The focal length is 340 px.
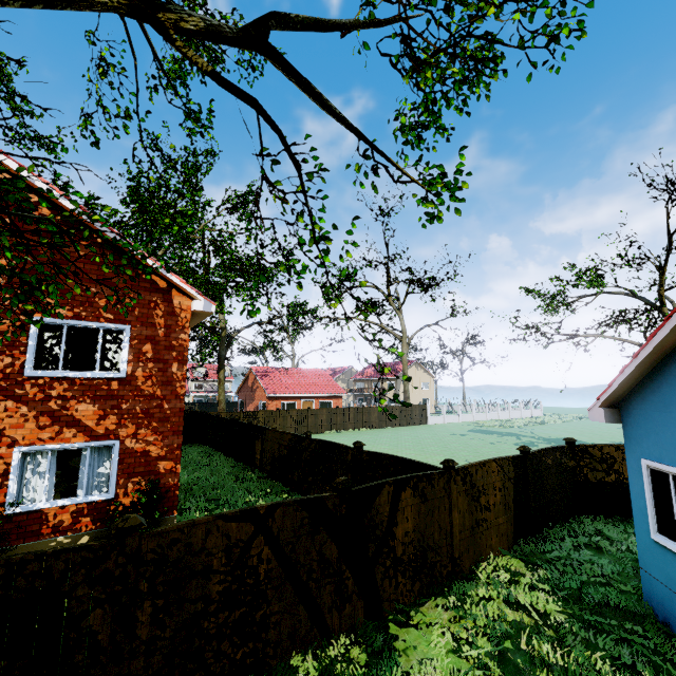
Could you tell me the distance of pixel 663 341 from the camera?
5.52 m

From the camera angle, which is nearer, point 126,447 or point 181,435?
point 126,447

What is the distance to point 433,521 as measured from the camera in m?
7.29

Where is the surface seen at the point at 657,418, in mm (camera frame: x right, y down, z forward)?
(5683, 1437, 6012)

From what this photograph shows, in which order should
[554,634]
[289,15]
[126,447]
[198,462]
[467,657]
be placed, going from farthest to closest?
[198,462] > [126,447] > [554,634] > [467,657] > [289,15]

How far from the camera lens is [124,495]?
8.66 metres

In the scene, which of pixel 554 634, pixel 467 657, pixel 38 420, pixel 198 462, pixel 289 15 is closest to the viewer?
pixel 289 15

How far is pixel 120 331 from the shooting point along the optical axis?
9188 mm

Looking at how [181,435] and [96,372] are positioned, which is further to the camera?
[181,435]

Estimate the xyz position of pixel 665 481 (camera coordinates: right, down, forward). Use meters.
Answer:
(5.72, 2.49, 5.89)

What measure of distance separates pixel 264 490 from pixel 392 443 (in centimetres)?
1487

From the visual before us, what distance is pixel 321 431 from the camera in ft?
107

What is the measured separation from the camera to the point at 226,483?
577 inches

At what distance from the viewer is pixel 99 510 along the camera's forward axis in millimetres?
8336

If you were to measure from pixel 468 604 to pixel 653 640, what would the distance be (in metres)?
2.84

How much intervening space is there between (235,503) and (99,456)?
540cm

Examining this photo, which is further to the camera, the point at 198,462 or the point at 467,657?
the point at 198,462

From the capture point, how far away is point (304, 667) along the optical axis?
5086mm

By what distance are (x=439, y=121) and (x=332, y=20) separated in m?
3.20

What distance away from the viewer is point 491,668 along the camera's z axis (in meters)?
5.16

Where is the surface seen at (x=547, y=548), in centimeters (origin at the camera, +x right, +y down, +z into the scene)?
(546, 549, 880)

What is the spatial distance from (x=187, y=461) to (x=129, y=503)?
1203cm

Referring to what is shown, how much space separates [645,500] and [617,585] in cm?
227
